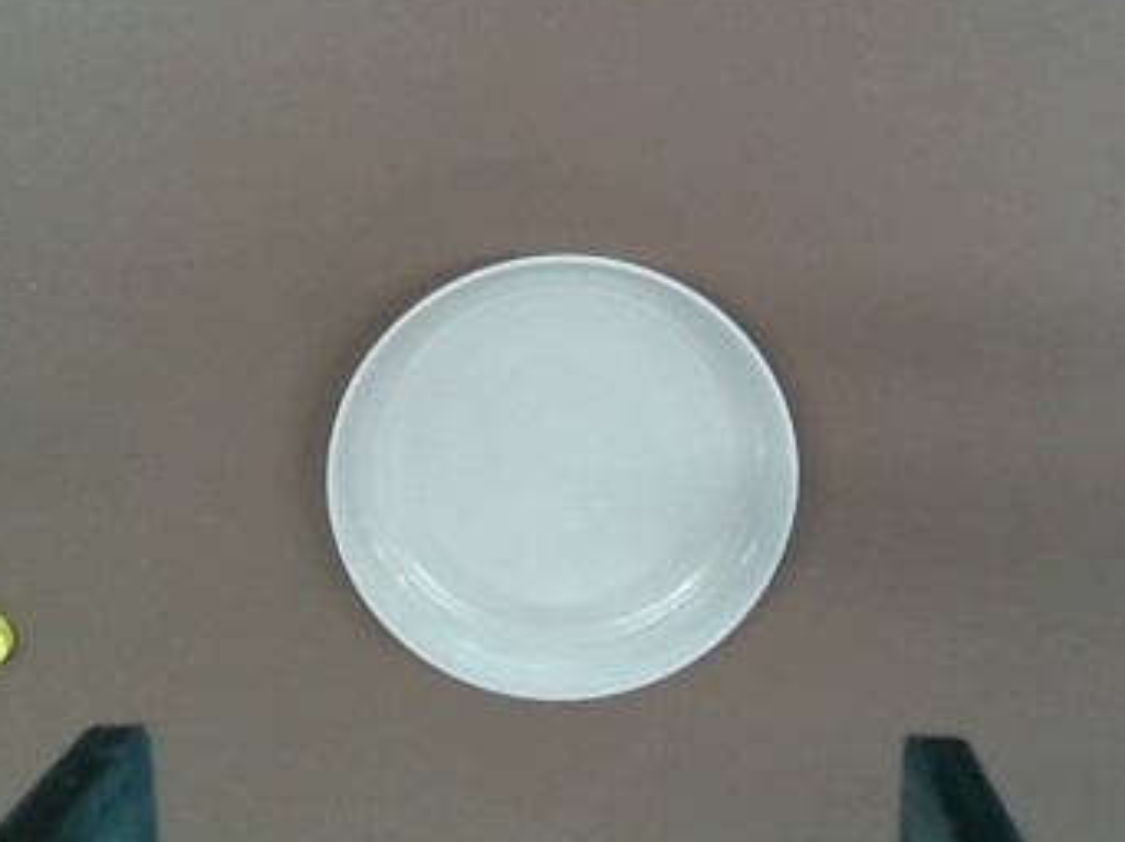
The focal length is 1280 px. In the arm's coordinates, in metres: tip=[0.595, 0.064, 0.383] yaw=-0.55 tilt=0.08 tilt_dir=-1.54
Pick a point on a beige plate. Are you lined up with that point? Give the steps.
Beige plate: pixel (567, 475)
Going straight down, the gripper lands at: (547, 280)
Error right in the image ≈ 0.006 m
Error up in the image ≈ -0.088 m
Image right, in the arm's axes = (cos(yaw), sin(yaw)) = (cos(-0.55), sin(-0.55)) = (0.853, -0.523)
Image up, in the arm's axes = (-sin(yaw), cos(yaw)) = (0.523, 0.853)
Move = error right × image right + error up × image up = 0.006 × (0.853, -0.523) + (-0.088) × (0.523, 0.853) = (-0.041, -0.078) m
Target = tip + move = (0.595, 0.064) + (-0.041, -0.078) = (0.554, -0.014) m
Distance to move = √((-0.041)² + (-0.078)²) = 0.088 m
Lined up (within 0.02 m)? 0.088 ≥ 0.02, so no
